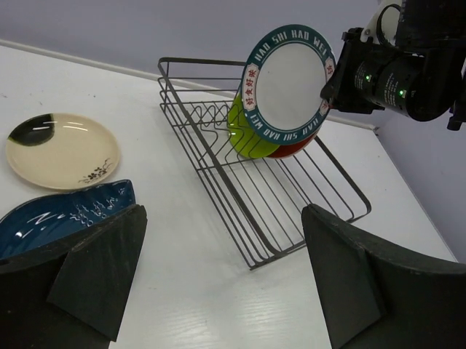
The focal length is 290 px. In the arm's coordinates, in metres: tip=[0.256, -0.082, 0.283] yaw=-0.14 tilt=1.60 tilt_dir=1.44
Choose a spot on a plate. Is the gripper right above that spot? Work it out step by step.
Plate: pixel (62, 152)
Going straight down, the gripper lands at: (141, 329)
Error right in the image ≈ -0.169 m
Error up in the image ≈ 0.232 m
Image right, in the arm's axes = (cos(yaw), sin(yaw)) = (cos(-0.14), sin(-0.14)) = (0.990, -0.140)
Image up, in the arm's axes = (-sin(yaw), cos(yaw)) = (0.140, 0.990)
Move = error right * image right + error up * image up = -0.169 * (0.990, -0.140) + 0.232 * (0.140, 0.990) = (-0.135, 0.253) m
New position = tip + move = (0.256, -0.082) + (-0.135, 0.253) = (0.121, 0.171) m
Distance to move = sqrt((-0.135)^2 + 0.253^2) = 0.287 m
Lined up (within 0.02 m)? 0.287 >= 0.02, so no
